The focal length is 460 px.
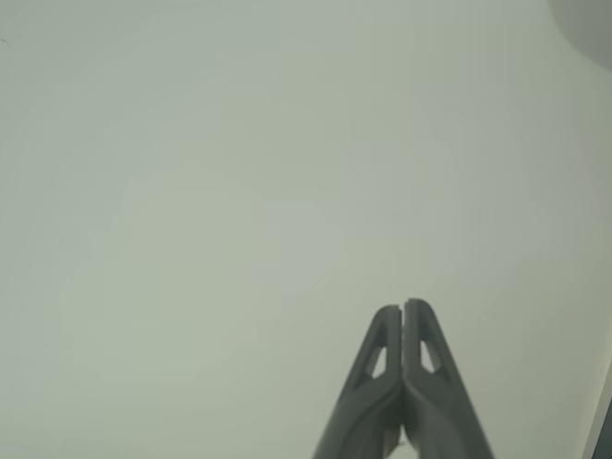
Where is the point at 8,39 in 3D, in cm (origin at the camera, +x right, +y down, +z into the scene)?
(-30.9, -20.1, 54.3)

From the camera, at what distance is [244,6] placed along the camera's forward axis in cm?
51.4

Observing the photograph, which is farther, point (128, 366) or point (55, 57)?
point (128, 366)

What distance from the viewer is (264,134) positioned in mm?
573

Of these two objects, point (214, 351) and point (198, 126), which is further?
point (214, 351)

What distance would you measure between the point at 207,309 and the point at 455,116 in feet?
1.42

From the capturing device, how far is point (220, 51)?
53.5 centimetres

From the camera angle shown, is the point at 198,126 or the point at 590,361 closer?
the point at 198,126

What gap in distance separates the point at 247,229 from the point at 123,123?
0.613ft

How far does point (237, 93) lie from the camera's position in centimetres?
55.4

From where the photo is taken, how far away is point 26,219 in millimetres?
636

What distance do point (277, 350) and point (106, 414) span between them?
11.52 inches

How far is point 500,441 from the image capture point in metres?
0.78

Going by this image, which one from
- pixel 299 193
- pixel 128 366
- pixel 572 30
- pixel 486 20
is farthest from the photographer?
pixel 128 366

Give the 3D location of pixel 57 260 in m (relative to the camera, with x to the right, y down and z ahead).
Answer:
(-0.316, 0.040, 0.659)

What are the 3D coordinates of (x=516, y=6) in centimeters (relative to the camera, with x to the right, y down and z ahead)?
(23.8, -25.8, 49.0)

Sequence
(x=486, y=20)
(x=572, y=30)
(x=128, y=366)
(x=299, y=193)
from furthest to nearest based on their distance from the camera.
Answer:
(x=128, y=366), (x=299, y=193), (x=486, y=20), (x=572, y=30)

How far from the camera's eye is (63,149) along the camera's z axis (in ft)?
1.95

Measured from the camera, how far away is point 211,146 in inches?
22.93

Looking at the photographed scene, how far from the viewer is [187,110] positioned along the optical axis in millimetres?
566

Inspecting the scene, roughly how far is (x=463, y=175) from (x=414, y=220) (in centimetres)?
8.9

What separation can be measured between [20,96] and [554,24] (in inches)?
24.10

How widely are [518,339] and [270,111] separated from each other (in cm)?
51.2
